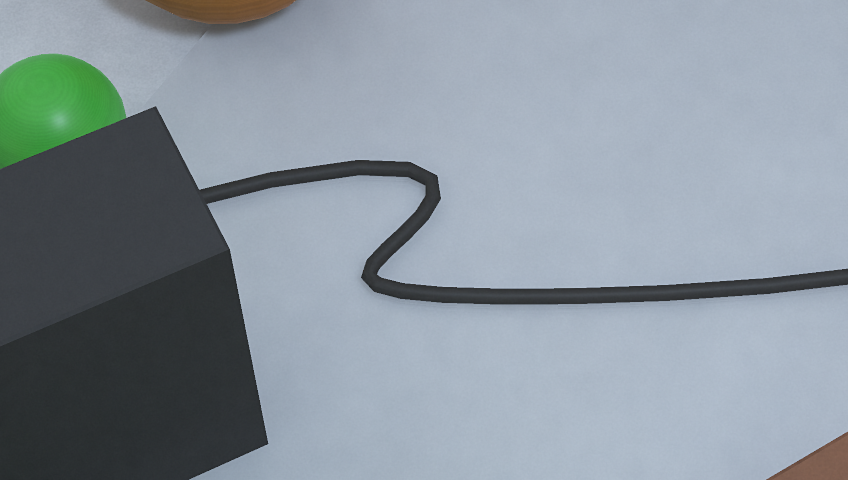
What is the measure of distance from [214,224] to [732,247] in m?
0.169

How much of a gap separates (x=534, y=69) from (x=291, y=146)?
0.240 feet

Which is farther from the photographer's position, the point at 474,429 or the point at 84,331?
the point at 474,429

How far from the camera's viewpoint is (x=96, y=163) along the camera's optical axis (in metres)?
0.438

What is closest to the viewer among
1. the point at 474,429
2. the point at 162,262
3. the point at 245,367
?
the point at 162,262

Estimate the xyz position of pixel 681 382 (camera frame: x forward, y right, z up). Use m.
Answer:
(0.520, 0.067, -0.037)

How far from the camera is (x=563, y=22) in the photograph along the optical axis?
58.0cm

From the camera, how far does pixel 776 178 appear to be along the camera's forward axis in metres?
0.551

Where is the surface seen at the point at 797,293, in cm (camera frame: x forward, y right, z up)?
(53.3, 9.9, -1.4)

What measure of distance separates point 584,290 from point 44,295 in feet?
0.535

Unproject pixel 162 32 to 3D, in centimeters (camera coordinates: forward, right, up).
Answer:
(58.2, -7.6, 6.0)

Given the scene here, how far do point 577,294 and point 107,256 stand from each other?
5.88 inches

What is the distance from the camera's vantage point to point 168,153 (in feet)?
1.441

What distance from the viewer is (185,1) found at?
54.7cm

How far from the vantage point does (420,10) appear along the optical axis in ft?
1.912

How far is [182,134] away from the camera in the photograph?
562 mm

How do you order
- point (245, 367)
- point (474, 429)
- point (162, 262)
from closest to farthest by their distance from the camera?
point (162, 262)
point (245, 367)
point (474, 429)

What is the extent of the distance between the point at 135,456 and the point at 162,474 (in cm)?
1.6

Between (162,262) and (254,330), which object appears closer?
(162,262)

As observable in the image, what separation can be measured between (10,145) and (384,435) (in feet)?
0.405

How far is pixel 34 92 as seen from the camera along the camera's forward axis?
522 mm

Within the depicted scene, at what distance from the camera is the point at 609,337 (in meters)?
0.527

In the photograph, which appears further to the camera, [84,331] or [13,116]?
[13,116]
